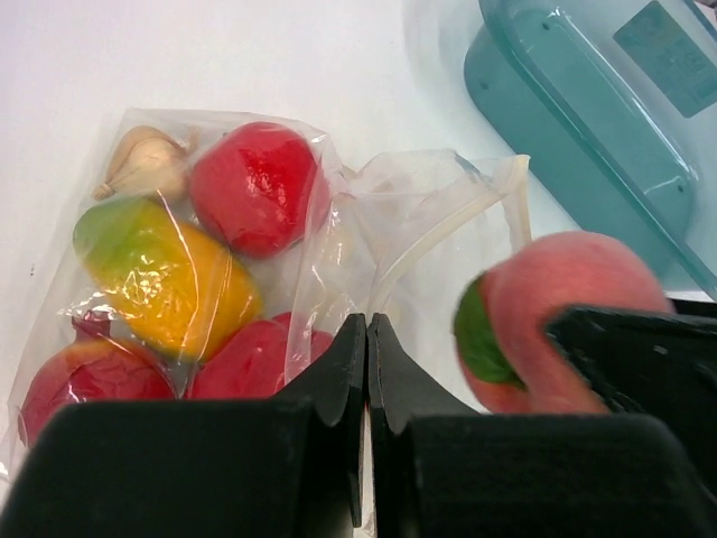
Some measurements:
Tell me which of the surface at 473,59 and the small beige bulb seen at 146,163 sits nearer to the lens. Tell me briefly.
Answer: The small beige bulb seen at 146,163, I think.
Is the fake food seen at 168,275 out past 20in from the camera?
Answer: no
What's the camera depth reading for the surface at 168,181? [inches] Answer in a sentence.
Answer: Its depth is about 9.8in.
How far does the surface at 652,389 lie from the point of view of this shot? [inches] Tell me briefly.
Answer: 4.2in.
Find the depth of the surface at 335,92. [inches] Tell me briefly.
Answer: Around 13.6in.
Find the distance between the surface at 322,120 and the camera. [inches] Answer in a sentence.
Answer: That's 13.2in.
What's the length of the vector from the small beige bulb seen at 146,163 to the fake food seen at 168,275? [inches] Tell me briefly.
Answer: About 2.9in, straight-line.
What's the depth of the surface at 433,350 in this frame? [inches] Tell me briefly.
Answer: Around 12.8in.
